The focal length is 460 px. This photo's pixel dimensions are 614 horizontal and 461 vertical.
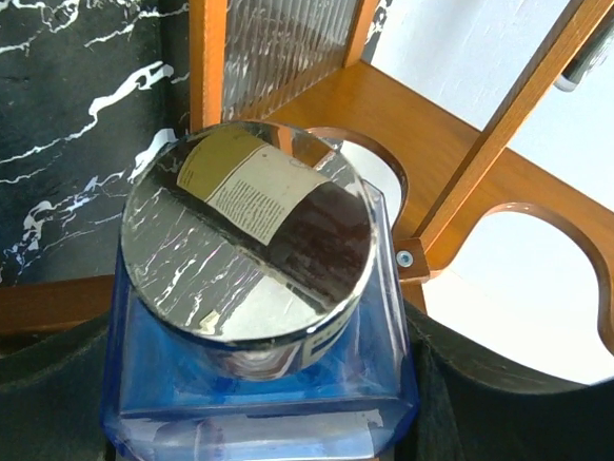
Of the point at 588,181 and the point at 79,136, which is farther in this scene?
the point at 588,181

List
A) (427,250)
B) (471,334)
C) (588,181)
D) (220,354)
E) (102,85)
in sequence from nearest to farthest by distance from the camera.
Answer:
(220,354), (102,85), (427,250), (588,181), (471,334)

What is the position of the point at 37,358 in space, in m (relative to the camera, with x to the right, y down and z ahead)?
(-0.049, 0.023, 0.080)

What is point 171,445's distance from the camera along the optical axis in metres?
0.085

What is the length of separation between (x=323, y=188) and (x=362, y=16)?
304 mm

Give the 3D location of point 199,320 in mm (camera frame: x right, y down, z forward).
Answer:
(-16, 14, 69)

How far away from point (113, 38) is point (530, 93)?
0.173m

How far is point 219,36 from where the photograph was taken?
0.709ft

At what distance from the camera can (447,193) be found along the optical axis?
0.234m

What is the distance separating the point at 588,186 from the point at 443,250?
0.924 ft

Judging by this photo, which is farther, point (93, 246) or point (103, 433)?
point (93, 246)

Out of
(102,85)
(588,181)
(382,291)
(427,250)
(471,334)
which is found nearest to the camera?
(382,291)

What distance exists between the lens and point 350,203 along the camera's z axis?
0.267 ft

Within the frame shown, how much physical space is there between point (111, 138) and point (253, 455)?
192 millimetres

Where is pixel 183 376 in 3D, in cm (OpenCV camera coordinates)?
(-2.2, 2.5, 7.9)

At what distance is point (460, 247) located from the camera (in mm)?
289

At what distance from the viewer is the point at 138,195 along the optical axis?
3.13 inches

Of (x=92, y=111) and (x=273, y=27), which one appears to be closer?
(x=92, y=111)

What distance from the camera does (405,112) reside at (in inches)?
13.77

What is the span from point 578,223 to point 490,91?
7.90 inches

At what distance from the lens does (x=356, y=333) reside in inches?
3.47

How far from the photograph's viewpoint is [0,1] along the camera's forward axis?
0.149 meters

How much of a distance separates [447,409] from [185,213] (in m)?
0.053
